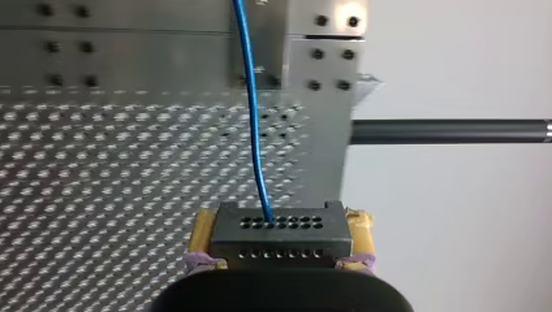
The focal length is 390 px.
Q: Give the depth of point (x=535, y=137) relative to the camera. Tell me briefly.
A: Roughly 46.2 cm.
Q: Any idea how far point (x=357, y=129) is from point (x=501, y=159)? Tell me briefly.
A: The distance is about 20.1 cm.
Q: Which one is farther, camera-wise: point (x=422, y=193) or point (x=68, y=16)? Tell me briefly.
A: That's point (x=422, y=193).
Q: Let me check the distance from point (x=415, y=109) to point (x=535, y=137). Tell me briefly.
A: Approximately 15.0 cm.
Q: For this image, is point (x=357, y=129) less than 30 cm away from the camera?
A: no
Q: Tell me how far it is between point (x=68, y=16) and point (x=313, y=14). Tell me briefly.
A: Looks like 21.8 cm.
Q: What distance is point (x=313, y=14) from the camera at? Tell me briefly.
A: The camera is 37.0 cm from point (x=313, y=14).
